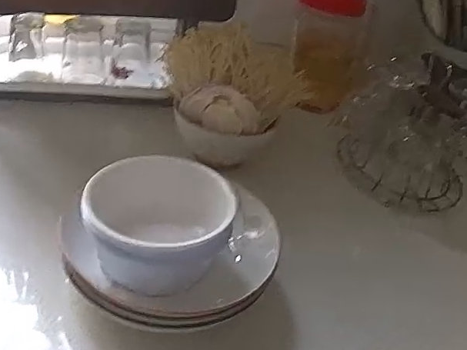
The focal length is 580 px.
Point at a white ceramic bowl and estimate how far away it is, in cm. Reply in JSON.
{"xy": [156, 217], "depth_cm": 50.4}
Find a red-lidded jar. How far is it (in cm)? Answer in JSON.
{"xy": [331, 15], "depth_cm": 70.0}
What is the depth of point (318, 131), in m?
0.739
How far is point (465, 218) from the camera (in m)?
0.638
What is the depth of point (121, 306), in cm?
42.9
